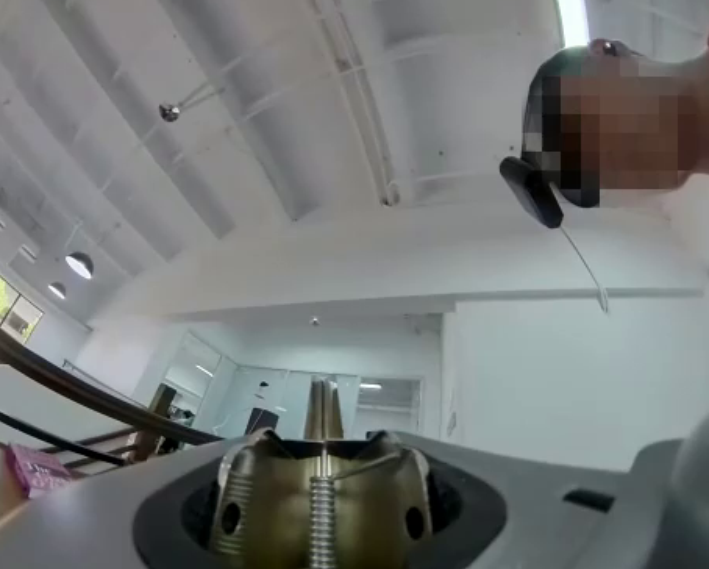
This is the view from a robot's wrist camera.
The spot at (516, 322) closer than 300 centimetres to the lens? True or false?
true
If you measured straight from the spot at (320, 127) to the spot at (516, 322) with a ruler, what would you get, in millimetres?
approx. 2526 millimetres
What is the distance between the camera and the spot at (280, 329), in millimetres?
approx. 4746 millimetres
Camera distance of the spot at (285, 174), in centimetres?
approx. 277.7 centimetres
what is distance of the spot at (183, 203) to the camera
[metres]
approx. 3.154 metres
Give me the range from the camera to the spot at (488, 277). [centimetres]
approx. 164.9 centimetres
